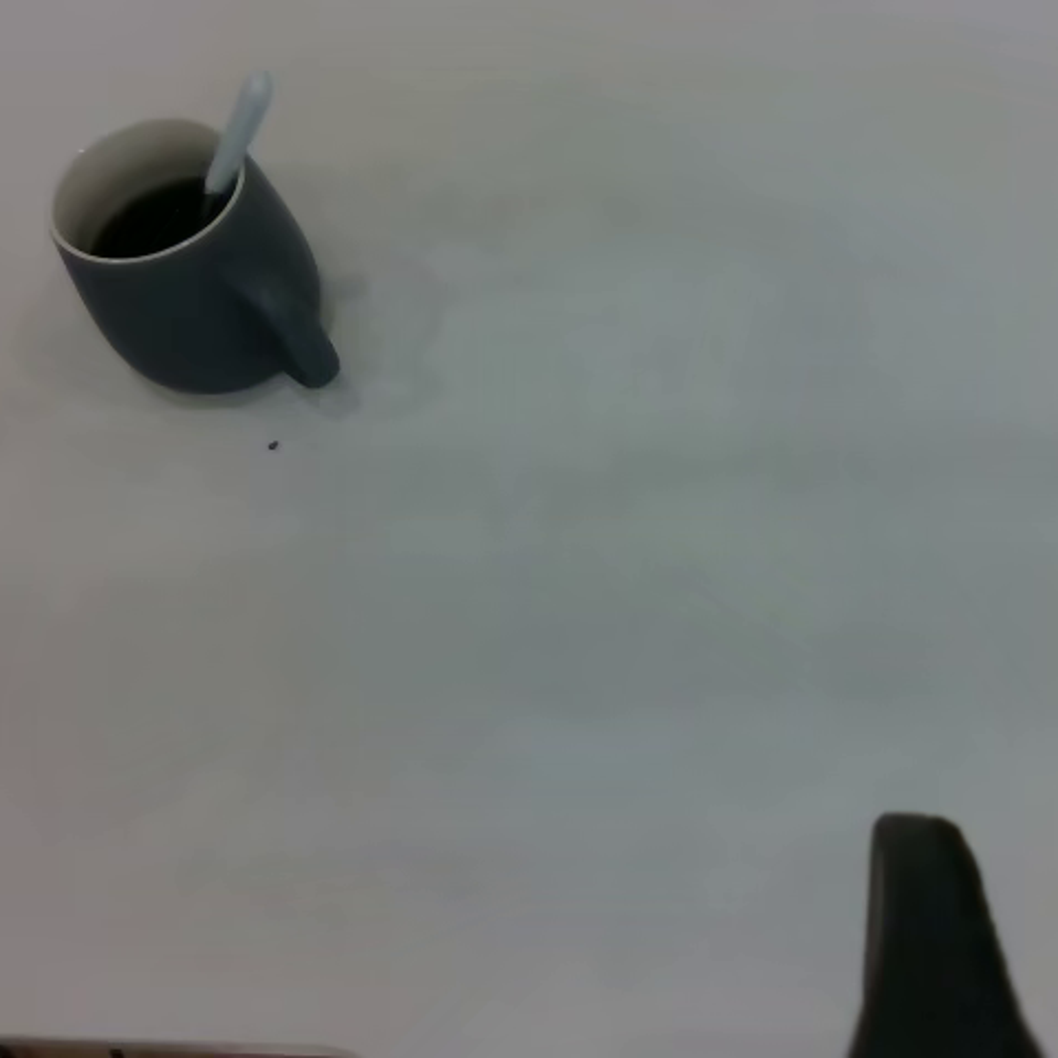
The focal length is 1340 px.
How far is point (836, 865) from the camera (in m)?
0.48
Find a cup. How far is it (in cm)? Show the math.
Position in the image: (190, 309)
Edge pixels: (94, 320), (294, 221)
Size in pixels = sqrt((294 - 94)**2 + (320 - 221)**2) = 223 px
Real size ~ 9.3 cm
Depth = focal length * real size / size in pixels = 1340 * 9.3 / 223 = 55.9 cm
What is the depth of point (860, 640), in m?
0.52
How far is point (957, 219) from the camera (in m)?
0.62
